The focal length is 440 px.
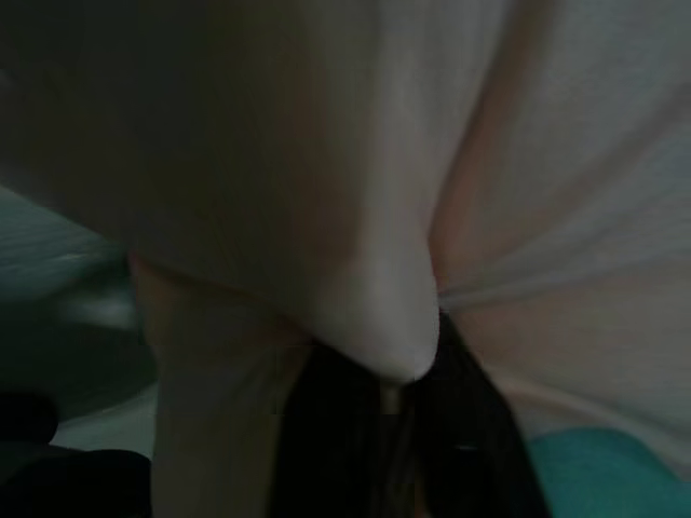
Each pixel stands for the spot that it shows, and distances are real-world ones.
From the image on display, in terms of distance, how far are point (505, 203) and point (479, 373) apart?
0.099 feet

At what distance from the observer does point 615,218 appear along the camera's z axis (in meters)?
0.081

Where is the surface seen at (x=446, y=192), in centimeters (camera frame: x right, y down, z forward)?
(1.8, -1.1, 7.7)

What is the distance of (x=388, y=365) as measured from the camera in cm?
6.9

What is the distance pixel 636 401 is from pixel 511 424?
4.4 centimetres

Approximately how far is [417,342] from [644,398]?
0.057m

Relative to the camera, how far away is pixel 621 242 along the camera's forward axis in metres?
0.084

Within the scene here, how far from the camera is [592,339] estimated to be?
9.0 centimetres

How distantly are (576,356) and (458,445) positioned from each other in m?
0.040

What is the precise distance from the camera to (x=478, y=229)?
0.080m

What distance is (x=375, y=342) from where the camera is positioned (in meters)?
0.069

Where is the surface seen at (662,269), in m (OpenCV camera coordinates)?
(0.063, 0.003, 0.086)

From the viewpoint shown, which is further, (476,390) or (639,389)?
(639,389)

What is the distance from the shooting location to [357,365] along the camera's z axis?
0.228ft

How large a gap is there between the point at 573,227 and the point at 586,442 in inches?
1.66

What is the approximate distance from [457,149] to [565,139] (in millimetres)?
18

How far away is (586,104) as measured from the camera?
7.1 centimetres

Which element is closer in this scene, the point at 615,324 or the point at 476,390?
the point at 476,390

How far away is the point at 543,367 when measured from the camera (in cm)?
8.7

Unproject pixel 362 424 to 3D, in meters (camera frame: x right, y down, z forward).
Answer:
(0.002, 0.026, 0.065)
